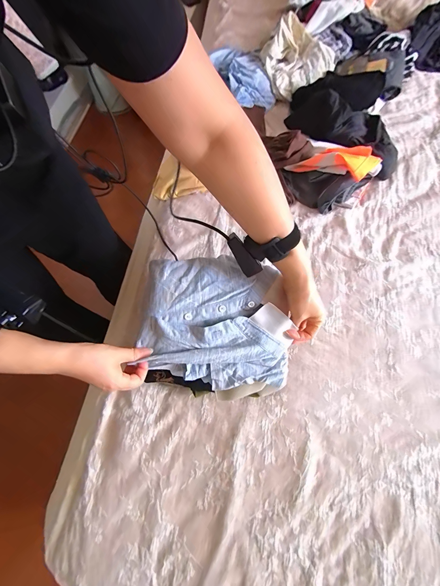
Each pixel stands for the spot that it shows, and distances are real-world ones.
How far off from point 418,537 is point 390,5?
146.9cm

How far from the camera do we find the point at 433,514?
0.401 meters

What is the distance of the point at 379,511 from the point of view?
0.406m

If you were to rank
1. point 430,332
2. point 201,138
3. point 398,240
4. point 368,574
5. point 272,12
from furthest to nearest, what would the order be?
point 272,12
point 398,240
point 430,332
point 368,574
point 201,138

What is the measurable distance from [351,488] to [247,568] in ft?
0.688

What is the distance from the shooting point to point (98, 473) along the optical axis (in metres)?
0.445

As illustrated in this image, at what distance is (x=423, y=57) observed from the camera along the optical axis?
78.7 cm

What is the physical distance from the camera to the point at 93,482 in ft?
1.432

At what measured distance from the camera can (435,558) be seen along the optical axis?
381 mm

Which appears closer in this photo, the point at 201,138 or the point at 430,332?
the point at 201,138

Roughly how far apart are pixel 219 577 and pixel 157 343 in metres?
0.389

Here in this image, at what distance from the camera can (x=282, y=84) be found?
0.709m

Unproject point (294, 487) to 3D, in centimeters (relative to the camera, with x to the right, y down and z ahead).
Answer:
(12.7, 33.3, 41.8)

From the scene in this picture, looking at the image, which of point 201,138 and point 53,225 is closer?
point 201,138

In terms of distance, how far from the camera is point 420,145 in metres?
0.682

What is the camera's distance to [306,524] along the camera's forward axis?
1.323 ft

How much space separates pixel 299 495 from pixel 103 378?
14.92 inches

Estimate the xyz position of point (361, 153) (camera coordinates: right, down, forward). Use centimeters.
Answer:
(32.3, -31.8, 55.7)

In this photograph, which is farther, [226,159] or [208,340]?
[208,340]

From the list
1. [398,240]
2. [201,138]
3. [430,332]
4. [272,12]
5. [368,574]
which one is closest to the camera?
[201,138]

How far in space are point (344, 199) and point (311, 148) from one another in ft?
0.472

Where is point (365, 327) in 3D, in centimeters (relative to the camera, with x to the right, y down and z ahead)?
(30.3, 7.2, 50.9)

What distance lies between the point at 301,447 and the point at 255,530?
5.90 inches
